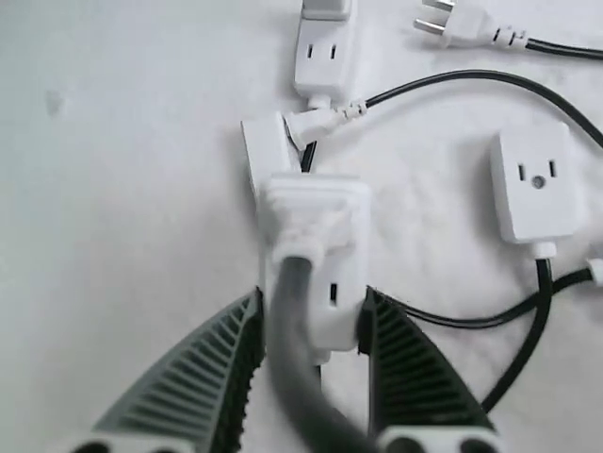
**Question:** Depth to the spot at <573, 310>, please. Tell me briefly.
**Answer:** Somewhere near 190 mm.

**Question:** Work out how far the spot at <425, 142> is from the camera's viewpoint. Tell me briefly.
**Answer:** Roughly 211 mm.

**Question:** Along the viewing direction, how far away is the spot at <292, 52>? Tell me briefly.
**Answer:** That's 232 mm.

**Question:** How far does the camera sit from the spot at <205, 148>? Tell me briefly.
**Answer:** 240 mm, roughly.

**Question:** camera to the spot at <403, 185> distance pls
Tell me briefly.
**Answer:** It's 212 mm away.

